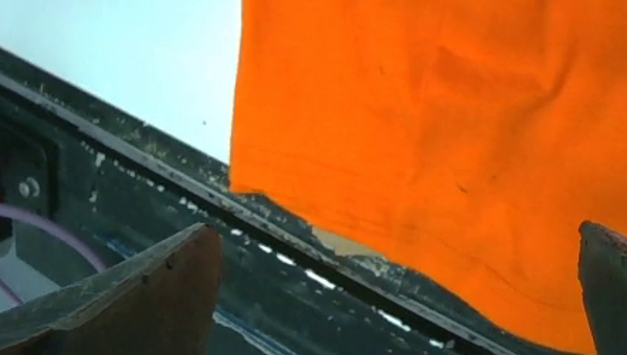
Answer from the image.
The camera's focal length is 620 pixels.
(1) How far is it from the spot at (487,117) over to the spot at (492,350) (metres)? Round it.
Solution: The distance from the spot at (487,117) to the spot at (492,350) is 0.12 meters.
(2) If I drew a straight line from the spot at (383,124) to the spot at (115,348), how long would it be (metres)? Round it.
Solution: The spot at (383,124) and the spot at (115,348) are 0.18 meters apart.
(3) Say the depth of the spot at (338,281). Give it in metres. Round it.
Solution: The spot at (338,281) is at a depth of 0.32 meters.
(4) What's the distance from my viewpoint to the spot at (599,183) (metres)? Round it.
Solution: The camera is separated from the spot at (599,183) by 0.21 meters.
